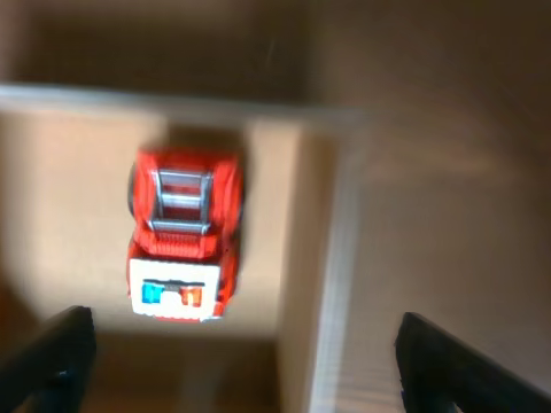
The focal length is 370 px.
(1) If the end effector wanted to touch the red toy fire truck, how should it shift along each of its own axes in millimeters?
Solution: Left: 25 millimetres / up: 10 millimetres / forward: 85 millimetres.
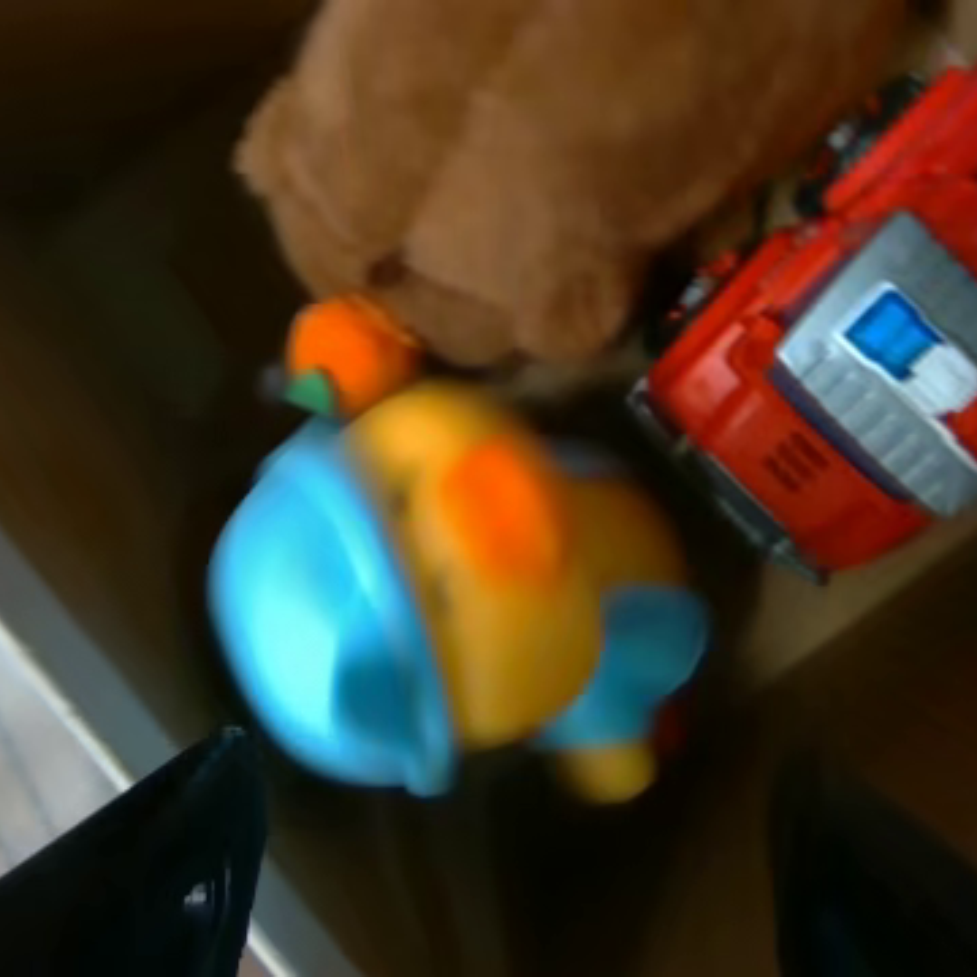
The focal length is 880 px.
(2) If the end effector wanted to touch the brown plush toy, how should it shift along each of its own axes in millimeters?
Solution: Left: 1 millimetre / up: 64 millimetres / forward: 64 millimetres.
